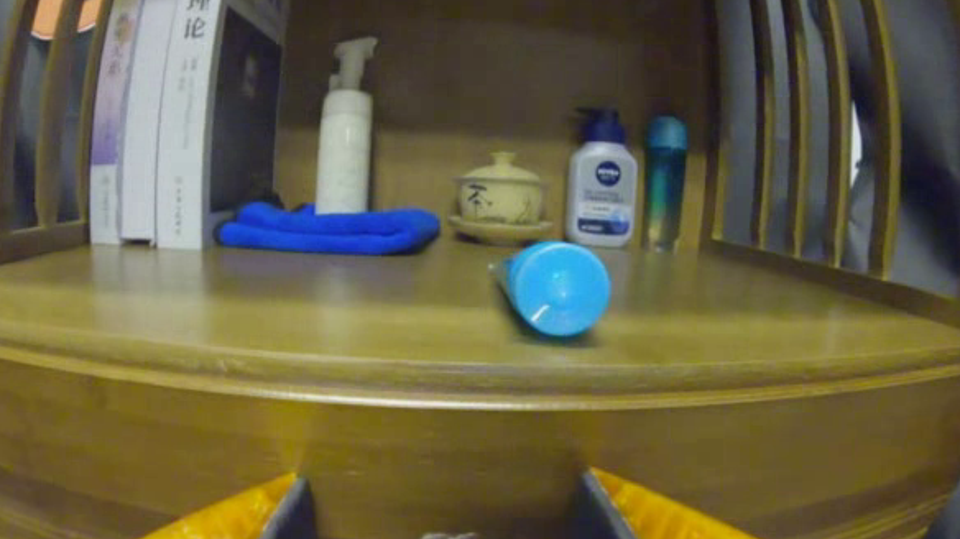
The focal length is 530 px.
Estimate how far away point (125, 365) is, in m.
0.135
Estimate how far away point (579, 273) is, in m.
0.164
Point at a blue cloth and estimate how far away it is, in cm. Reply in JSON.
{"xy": [387, 232], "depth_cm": 35.2}
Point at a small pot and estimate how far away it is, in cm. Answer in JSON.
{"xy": [495, 191], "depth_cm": 41.2}
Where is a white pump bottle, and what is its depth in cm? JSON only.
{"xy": [349, 109], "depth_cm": 42.2}
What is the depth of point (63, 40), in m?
0.255
